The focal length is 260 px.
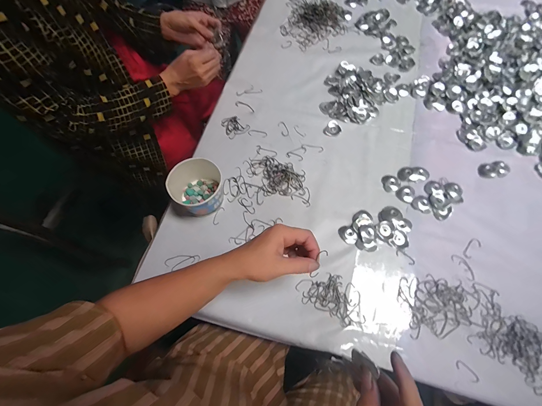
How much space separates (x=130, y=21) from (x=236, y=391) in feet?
2.53

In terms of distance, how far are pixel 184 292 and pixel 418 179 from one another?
0.48m

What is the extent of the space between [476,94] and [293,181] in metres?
0.48

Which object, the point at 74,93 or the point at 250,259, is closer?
the point at 250,259

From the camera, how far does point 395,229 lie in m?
0.48

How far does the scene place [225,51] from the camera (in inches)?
41.92

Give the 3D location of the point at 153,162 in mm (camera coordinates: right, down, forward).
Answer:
(-305, -104, 675)

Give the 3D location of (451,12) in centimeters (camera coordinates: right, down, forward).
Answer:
(49.6, -52.4, 71.4)

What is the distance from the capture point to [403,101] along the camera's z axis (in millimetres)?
611

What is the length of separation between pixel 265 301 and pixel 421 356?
257 mm

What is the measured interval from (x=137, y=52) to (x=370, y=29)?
0.61 metres

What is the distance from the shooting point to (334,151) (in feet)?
1.84

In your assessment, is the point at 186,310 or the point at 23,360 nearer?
the point at 23,360

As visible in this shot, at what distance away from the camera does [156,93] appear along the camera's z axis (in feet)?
1.83

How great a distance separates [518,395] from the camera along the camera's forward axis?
1.255ft

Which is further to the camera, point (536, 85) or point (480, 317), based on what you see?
point (536, 85)

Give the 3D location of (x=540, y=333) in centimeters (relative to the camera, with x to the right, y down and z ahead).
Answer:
(42.5, 20.6, 41.1)

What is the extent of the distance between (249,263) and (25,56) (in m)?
0.46

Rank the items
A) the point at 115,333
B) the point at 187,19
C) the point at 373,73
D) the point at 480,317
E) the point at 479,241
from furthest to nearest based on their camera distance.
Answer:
the point at 373,73
the point at 187,19
the point at 479,241
the point at 480,317
the point at 115,333

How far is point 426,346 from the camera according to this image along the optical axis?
0.41 m

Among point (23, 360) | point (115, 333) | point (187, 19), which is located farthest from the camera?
point (187, 19)

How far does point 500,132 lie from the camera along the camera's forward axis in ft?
1.83

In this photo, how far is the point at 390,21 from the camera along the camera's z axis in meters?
0.71
